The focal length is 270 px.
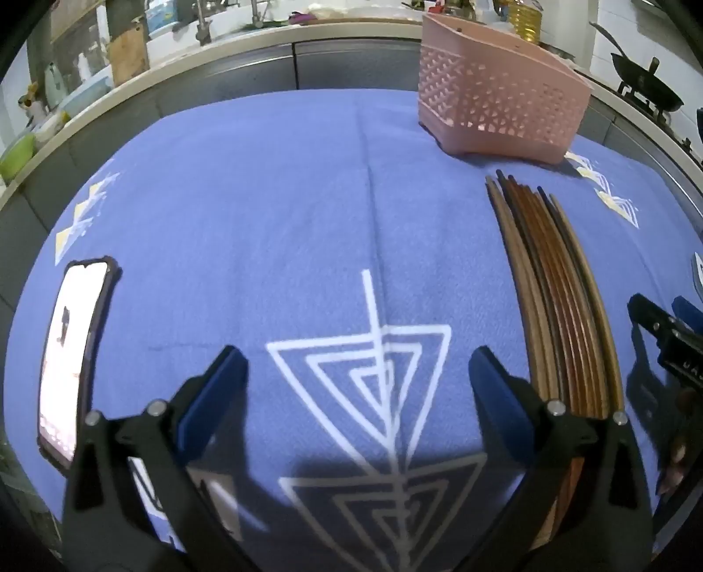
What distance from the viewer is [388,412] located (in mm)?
100

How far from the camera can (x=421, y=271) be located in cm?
13.6

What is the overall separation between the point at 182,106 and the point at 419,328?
759mm

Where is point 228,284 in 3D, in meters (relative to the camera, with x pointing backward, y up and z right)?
(-0.132, -0.003, -0.067)

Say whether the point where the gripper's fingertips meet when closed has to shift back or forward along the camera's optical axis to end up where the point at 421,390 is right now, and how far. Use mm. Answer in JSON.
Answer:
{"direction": "back", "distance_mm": 26}

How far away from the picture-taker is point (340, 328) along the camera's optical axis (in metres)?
0.120

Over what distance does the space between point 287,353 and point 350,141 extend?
178mm

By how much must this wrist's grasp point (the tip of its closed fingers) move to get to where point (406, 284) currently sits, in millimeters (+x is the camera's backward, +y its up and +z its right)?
(-2, 32, 25)

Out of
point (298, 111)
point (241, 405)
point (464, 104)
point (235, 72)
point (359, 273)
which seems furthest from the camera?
point (235, 72)

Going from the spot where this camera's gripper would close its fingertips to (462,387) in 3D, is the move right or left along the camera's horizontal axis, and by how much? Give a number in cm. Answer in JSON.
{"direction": "right", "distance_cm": 4.6}

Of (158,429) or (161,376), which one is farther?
(161,376)

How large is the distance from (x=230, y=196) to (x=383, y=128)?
0.151 meters

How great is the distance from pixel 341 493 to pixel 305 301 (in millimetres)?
88

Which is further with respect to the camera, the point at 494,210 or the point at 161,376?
the point at 494,210

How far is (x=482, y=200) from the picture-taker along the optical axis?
0.557 ft

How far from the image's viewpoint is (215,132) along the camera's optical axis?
0.801 ft

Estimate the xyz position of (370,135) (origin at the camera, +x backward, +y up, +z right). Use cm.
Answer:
(-21.7, 12.7, 1.3)

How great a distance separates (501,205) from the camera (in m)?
0.161

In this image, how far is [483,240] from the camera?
5.85 inches

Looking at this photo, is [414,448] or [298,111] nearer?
[414,448]

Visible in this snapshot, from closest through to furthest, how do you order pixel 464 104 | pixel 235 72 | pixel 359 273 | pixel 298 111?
1. pixel 359 273
2. pixel 464 104
3. pixel 298 111
4. pixel 235 72

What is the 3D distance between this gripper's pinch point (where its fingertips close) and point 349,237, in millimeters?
60

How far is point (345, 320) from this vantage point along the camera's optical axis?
0.400 ft

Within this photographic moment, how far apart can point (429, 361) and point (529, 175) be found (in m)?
0.195

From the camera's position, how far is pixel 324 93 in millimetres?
312

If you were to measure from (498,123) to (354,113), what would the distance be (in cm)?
14.9

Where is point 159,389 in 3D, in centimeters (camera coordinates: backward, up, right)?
(-10.1, -5.5, -9.8)
